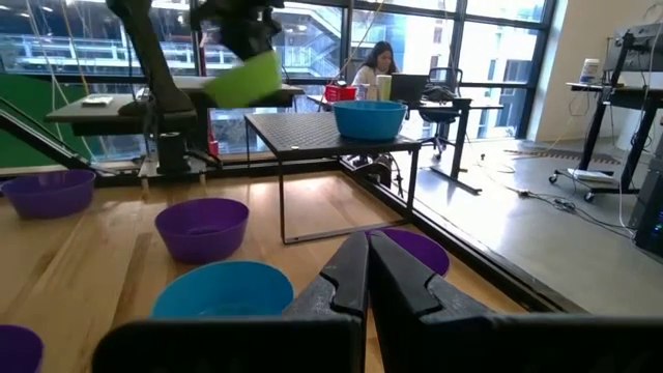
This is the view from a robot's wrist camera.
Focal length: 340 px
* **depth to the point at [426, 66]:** 387 centimeters
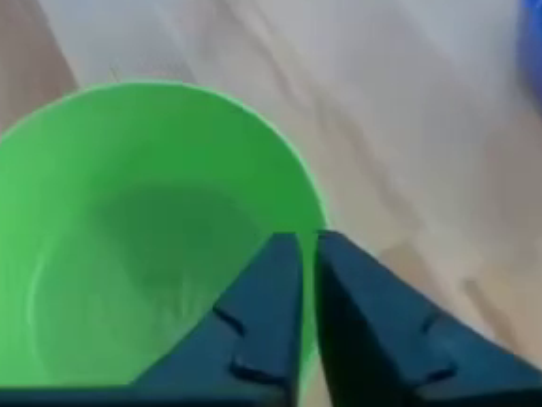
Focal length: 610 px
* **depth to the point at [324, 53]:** 24 centimeters
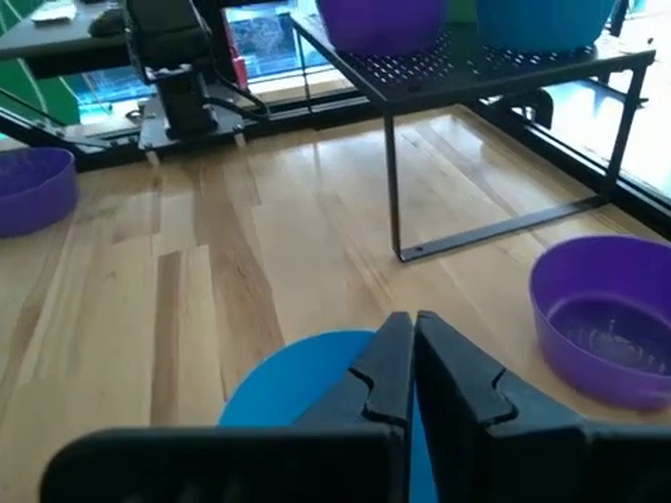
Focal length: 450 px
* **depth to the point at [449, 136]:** 55 centimeters
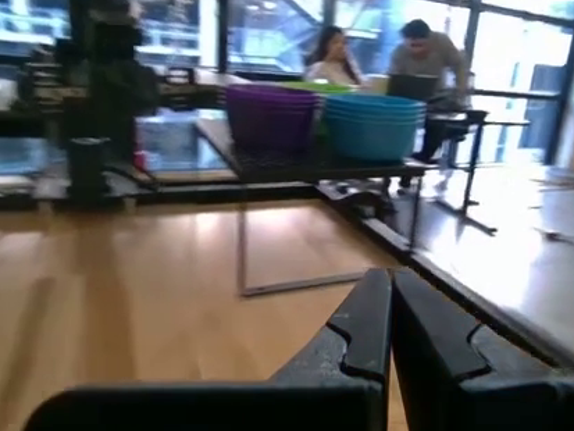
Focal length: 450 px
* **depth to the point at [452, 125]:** 286 centimeters
